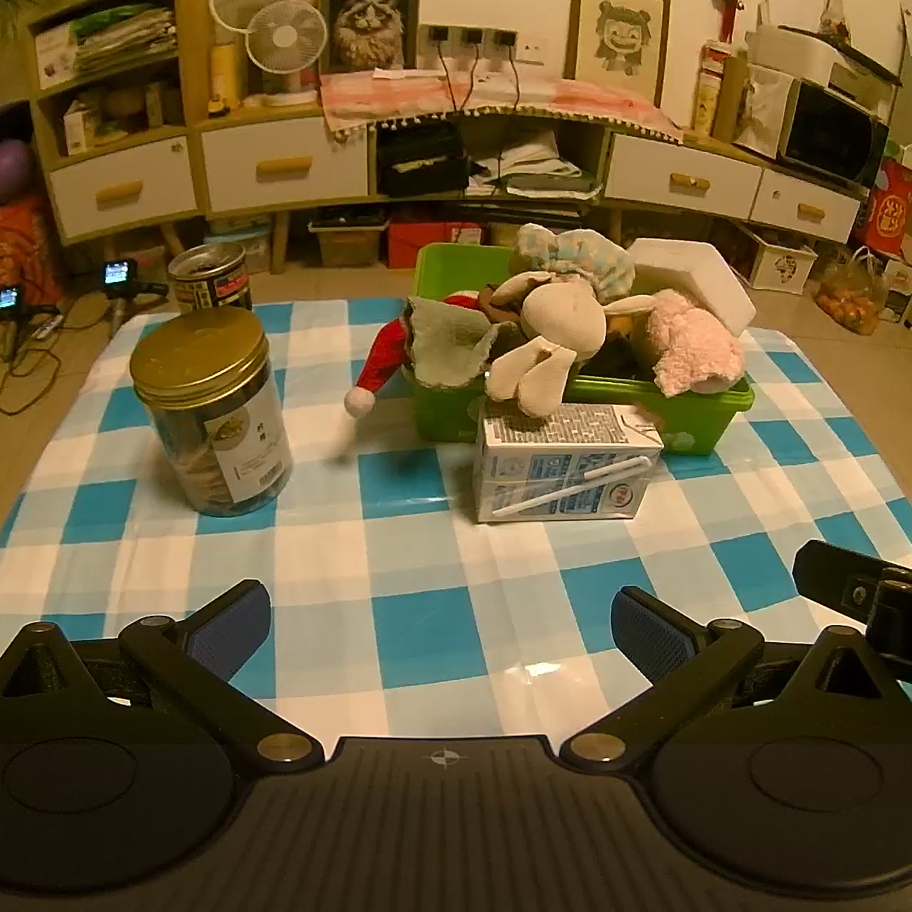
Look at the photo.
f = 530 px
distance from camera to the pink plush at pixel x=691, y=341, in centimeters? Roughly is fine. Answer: 29 cm.
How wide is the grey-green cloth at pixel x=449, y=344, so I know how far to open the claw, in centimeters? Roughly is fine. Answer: 4 cm.
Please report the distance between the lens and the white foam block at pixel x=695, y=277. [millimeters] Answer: 304 mm.
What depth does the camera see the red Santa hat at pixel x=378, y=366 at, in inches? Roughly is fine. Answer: 12 in.
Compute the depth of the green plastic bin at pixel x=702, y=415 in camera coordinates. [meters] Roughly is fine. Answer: 0.34 m.
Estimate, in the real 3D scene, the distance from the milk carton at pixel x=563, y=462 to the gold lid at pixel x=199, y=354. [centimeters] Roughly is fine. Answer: 21 cm.
